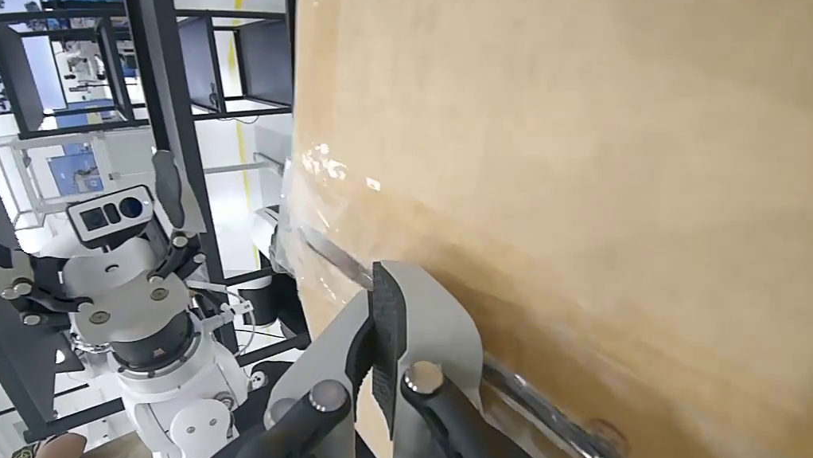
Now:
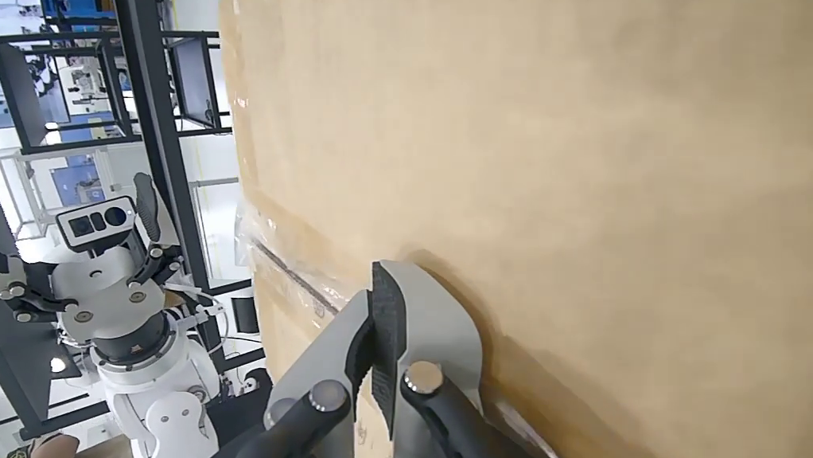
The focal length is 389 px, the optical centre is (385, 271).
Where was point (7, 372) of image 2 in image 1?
[7, 368]
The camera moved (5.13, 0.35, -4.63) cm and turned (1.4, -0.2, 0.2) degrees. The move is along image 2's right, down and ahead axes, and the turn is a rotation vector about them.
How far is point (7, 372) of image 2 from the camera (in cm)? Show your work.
In image 1: (7, 368)
Lens distortion: too large to triangulate
Depth by eye ≈ 61.5 cm
